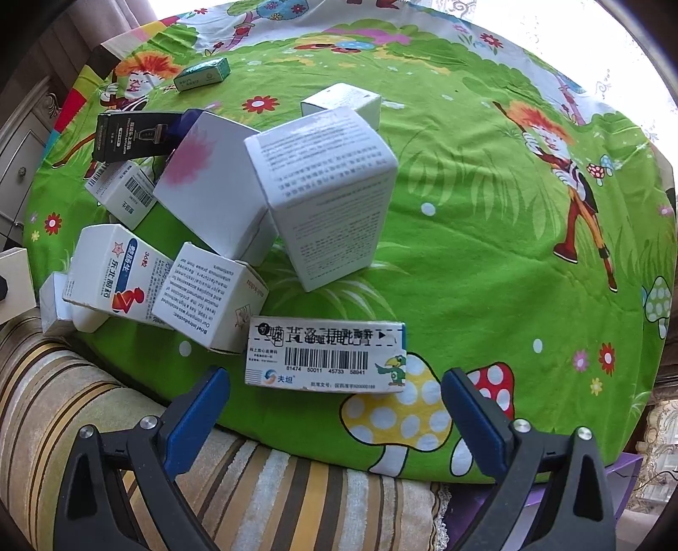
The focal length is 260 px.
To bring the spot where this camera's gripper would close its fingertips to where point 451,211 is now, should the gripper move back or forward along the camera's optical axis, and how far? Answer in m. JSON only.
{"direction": "forward", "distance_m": 0.031}

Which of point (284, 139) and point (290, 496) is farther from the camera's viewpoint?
point (290, 496)

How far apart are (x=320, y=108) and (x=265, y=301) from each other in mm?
133

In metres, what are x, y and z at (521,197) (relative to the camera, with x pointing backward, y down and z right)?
(-0.166, -0.081, 0.157)

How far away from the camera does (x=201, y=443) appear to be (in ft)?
0.253

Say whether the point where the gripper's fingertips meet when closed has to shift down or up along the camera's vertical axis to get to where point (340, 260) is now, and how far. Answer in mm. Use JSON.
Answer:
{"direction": "up", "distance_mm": 52}

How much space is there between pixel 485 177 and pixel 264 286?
0.185 metres

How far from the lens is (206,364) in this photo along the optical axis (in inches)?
5.39

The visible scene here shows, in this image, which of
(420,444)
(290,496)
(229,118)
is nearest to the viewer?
(290,496)

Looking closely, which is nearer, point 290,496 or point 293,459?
point 290,496

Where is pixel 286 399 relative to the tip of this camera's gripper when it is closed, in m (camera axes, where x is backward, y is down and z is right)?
(-0.002, 0.021, -0.027)

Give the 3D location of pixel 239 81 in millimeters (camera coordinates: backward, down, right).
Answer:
(-216, -249, -111)

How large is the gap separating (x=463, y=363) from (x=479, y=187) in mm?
131

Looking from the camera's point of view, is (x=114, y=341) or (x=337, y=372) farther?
(x=114, y=341)

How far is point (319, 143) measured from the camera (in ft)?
0.234

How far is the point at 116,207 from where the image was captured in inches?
5.23

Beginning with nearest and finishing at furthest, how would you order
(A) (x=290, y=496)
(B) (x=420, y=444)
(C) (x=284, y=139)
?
(C) (x=284, y=139) < (A) (x=290, y=496) < (B) (x=420, y=444)

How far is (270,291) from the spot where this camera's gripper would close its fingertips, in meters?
0.057

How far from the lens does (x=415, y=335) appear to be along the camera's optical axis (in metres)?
0.140

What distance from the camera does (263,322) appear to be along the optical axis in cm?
11.8

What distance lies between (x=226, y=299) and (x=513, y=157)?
264 millimetres

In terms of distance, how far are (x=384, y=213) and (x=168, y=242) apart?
152 millimetres

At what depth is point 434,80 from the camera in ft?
0.700

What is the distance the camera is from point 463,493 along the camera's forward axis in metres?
0.122

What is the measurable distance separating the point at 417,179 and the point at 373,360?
0.130 meters

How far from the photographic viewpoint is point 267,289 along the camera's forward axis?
142 mm

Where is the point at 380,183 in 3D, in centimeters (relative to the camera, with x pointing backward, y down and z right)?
(-7.6, -3.4, 1.5)
